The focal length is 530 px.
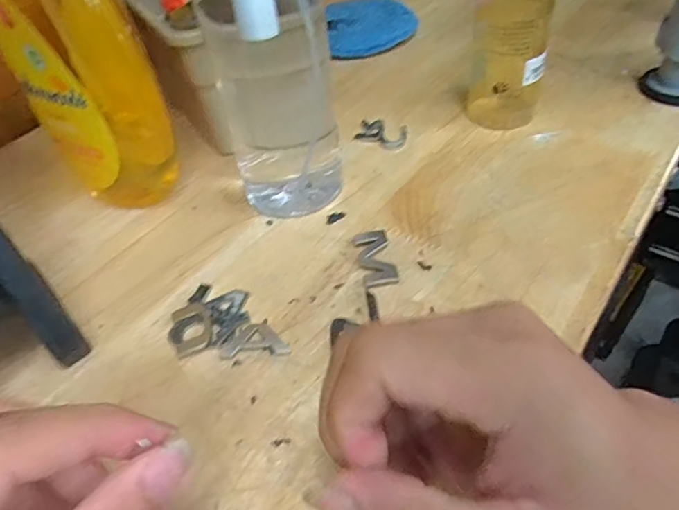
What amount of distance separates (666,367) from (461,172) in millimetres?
905

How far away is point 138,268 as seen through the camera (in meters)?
0.325

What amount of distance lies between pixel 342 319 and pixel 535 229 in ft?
0.430

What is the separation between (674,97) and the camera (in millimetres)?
389

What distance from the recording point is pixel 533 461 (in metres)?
0.144

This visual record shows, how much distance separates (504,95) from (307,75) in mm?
161

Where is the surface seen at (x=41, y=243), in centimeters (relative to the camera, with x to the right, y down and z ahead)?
(-19.5, -0.7, 34.7)

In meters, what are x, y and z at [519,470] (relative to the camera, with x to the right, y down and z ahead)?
(0.050, 0.059, 0.147)

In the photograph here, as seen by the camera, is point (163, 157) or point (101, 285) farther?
point (163, 157)

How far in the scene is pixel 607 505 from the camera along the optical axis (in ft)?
0.483

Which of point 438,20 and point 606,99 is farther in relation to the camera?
point 438,20

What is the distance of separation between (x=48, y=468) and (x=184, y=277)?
19.0 cm

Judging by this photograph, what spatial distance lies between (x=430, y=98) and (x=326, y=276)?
21.1 centimetres

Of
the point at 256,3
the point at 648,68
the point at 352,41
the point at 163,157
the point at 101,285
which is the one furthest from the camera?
the point at 352,41

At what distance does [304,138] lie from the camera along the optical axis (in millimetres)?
310

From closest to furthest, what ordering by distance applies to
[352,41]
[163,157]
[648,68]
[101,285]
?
[101,285] < [163,157] < [648,68] < [352,41]

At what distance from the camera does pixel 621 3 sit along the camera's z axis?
0.527 meters

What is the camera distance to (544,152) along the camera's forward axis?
0.368 metres

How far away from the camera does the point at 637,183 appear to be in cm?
33.3

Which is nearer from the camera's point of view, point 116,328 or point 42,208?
point 116,328

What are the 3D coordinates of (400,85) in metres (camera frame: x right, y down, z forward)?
(0.053, -0.146, 0.457)

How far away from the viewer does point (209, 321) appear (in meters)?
0.284

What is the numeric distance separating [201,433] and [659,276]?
1.295 metres
